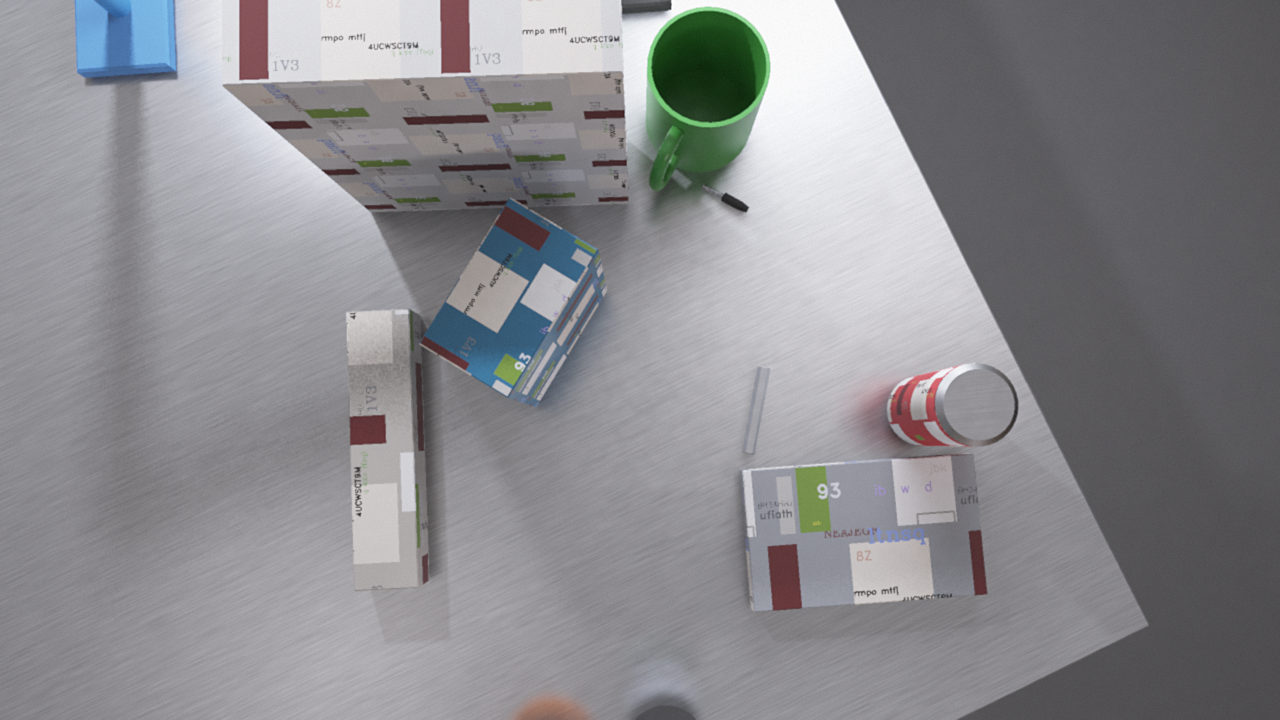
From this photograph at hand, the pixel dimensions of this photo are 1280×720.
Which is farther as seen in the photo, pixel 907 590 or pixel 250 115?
pixel 250 115

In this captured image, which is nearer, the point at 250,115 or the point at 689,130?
the point at 689,130

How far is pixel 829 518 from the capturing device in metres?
0.75

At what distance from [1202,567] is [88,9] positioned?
152.5 centimetres

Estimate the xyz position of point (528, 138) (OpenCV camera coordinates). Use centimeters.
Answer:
(-6.7, -13.3, 61.1)

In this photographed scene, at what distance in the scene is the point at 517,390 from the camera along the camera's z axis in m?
0.63

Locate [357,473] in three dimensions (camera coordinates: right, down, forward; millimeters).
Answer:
(-203, 82, 732)

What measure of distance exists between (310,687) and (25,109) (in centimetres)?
49.9

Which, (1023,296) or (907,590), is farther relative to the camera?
(1023,296)

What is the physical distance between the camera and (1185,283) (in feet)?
4.93

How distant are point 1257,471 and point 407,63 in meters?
1.44

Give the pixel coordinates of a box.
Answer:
(387, 450)

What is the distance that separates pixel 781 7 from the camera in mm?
800

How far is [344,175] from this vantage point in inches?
26.72

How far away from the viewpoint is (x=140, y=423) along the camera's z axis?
0.77 meters

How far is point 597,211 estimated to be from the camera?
787mm

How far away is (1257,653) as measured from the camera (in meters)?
1.46

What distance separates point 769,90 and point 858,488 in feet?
1.03
